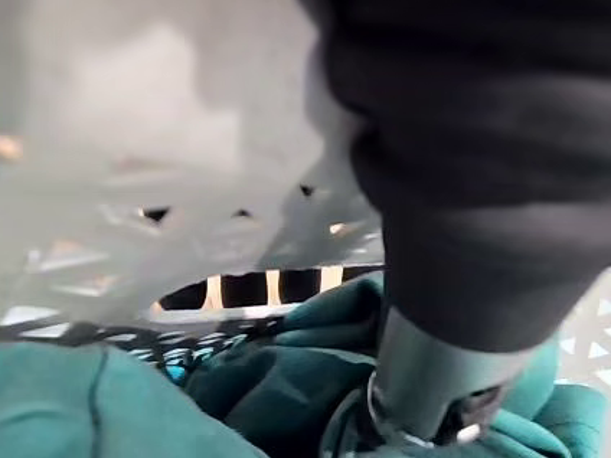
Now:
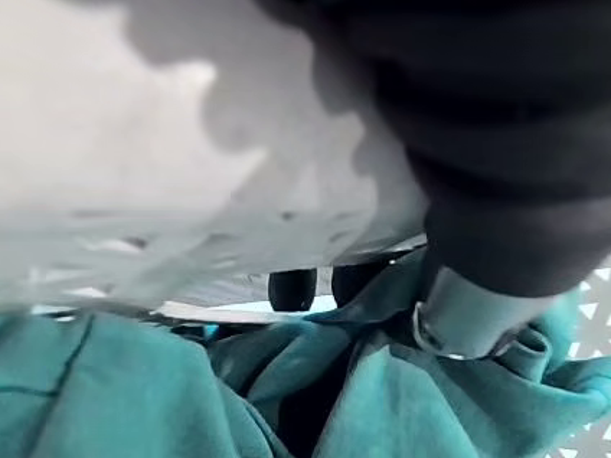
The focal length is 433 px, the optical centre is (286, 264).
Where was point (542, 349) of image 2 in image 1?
on the gripper
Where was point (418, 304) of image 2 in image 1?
on the gripper
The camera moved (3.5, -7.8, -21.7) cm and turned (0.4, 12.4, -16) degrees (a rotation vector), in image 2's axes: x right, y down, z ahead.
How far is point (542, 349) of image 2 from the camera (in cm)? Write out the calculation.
In image 1: it moves with the camera, so can't triangulate
Depth by eye ≈ 10.1 cm
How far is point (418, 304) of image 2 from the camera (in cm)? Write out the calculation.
In image 1: it moves with the camera, so can't triangulate
Depth by eye ≈ 9.5 cm
